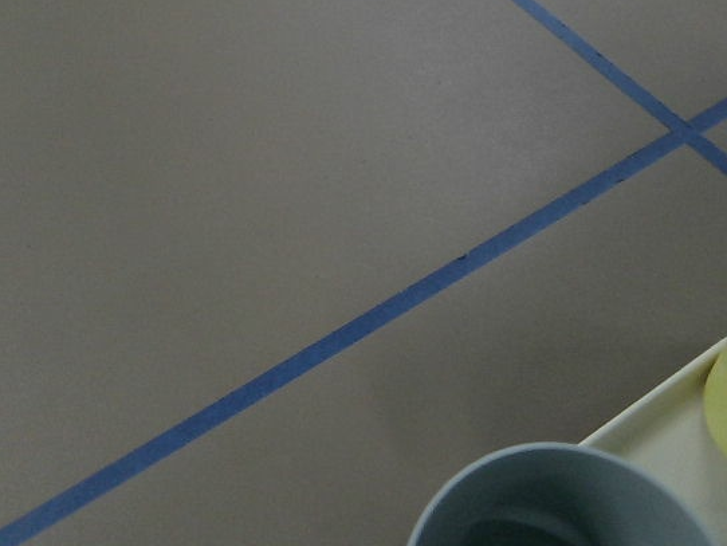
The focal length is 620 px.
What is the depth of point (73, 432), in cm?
26.2
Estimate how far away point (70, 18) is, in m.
0.403
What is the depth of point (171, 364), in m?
0.274
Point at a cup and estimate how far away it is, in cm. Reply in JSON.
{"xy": [565, 515], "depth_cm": 20.4}
